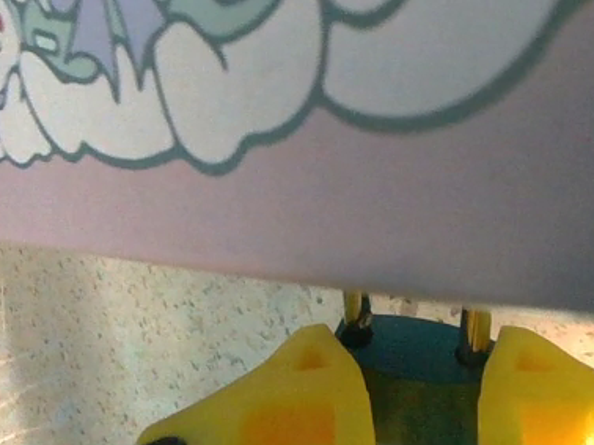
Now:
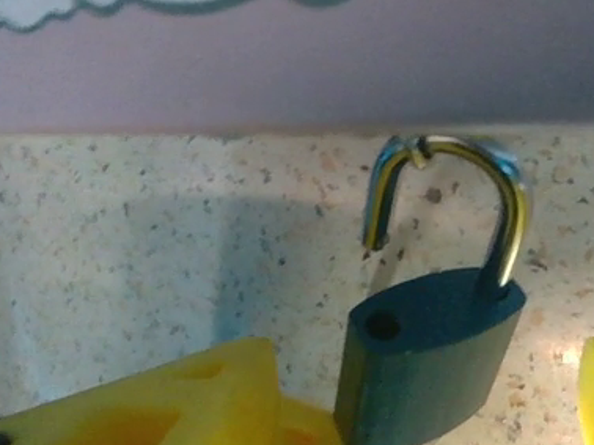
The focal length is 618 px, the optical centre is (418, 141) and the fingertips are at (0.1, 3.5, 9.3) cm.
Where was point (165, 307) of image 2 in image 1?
[225, 341]
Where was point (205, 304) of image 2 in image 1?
[257, 338]
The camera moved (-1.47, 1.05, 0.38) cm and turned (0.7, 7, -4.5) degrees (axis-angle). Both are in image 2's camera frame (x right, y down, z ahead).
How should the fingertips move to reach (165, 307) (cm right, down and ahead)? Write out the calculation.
In image 1: (225, 341)
Lens distortion: small
With the camera's turn undone = (225, 341) rotated by (-0.7, -7, 4.5) degrees = (121, 340)
Parallax in x = 121 − 165 = -44 px
Pixels from centre = 121 − 418 = -297 px
Depth = (focal length × move right − pixels from centre × move ahead) / parallax = (618 × (-1.47) − (-297) × 0.38) / (-44) = (-908.46 − (-112.86)) / (-44) = -795.6 / (-44) = 18.1 cm
Right of the camera = (x − centre x) × depth / focal length = (165 − 418) × 18.1 / 618 = -7.4 cm
Down from the camera = (y − centre y) × depth / focal length = (307 − 141) × 18.1 / 618 = 4.9 cm
Offset = (right, down, depth) − fingertips = (-7.4, 4.9, 18.1) − (0.1, 3.5, 9.3) = (-7.5, 1.4, 8.8) cm
If I closed now, would that point be between the fingertips? no
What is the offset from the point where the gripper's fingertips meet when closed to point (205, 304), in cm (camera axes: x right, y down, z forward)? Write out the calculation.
In image 1: (257, 338)
Lens distortion: small
With the camera's turn undone = (257, 338) rotated by (-0.7, -7, 4.5) degrees = (156, 338)
Parallax in x = 156 − 205 = -49 px
Pixels from centre = 156 − 418 = -262 px
Depth = (focal length × move right − pixels from centre × move ahead) / parallax = (618 × (-1.47) − (-262) × 0.38) / (-49) = (-908.46 − (-99.56)) / (-49) = -808.9 / (-49) = 16.5 cm
Right of the camera = (x − centre x) × depth / focal length = (205 − 418) × 16.5 / 618 = -5.7 cm
Down from the camera = (y − centre y) × depth / focal length = (304 − 141) × 16.5 / 618 = 4.4 cm
Offset = (right, down, depth) − fingertips = (-5.7, 4.4, 16.5) − (0.1, 3.5, 9.3) = (-5.8, 0.9, 7.2) cm
If I closed now, would that point be between the fingertips? no
